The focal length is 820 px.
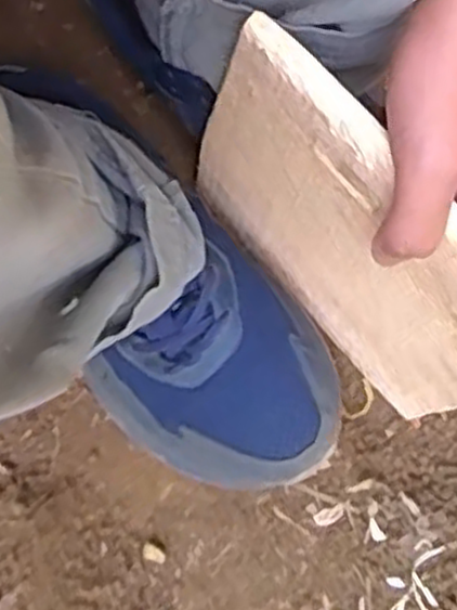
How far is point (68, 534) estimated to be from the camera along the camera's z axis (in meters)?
0.491

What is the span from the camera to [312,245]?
0.426 meters

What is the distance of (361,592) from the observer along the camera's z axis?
46.9cm

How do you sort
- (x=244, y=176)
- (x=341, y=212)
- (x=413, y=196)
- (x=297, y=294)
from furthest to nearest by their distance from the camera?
(x=297, y=294), (x=244, y=176), (x=341, y=212), (x=413, y=196)

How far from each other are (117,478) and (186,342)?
0.110 metres

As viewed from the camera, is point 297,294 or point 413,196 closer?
point 413,196

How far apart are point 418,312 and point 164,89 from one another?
0.598ft

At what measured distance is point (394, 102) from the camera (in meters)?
0.291

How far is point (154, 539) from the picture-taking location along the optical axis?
1.626 ft

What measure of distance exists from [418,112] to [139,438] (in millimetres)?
275

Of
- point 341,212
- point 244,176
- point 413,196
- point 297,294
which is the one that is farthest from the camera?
point 297,294

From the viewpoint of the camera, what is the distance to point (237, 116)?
38.5 centimetres

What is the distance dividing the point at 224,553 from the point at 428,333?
0.613 feet

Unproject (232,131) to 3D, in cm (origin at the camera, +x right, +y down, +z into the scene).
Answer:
(0.1, -8.5, 40.1)

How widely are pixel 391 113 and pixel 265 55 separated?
0.063m

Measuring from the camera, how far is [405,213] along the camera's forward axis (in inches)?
11.63

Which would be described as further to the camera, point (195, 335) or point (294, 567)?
point (294, 567)

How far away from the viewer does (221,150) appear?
0.431m

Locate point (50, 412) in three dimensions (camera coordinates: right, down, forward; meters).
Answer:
(-0.104, 0.060, 0.521)

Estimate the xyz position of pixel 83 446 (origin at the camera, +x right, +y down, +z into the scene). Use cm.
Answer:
(-8.1, 7.9, 50.9)

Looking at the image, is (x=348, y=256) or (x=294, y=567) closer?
(x=348, y=256)

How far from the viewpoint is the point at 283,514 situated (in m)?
0.490

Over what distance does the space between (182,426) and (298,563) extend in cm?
10.3
